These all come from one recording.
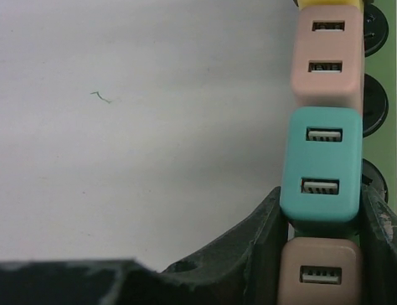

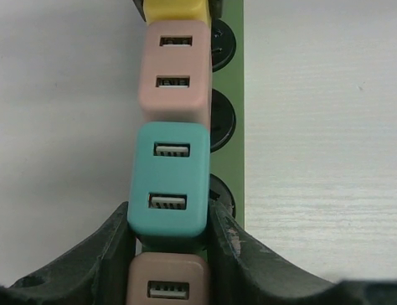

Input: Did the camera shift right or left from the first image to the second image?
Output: Right
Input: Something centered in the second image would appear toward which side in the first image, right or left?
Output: Right
